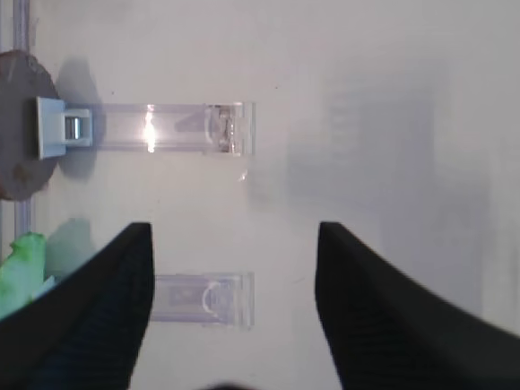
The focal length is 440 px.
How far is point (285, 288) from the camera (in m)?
0.325
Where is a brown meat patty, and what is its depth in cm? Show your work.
Position in the image: (1, 125)
Edges: (10, 51), (10, 199)
Apparent size = 199 − 51 = 148 px
Real size ≈ 8.6 cm
Distance = focal length × real size / apparent size = 440 × 8.6 / 148 = 25.6 cm
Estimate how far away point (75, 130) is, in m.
0.299
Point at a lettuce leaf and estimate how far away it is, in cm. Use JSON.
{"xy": [18, 273], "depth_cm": 26.5}
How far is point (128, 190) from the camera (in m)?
0.327
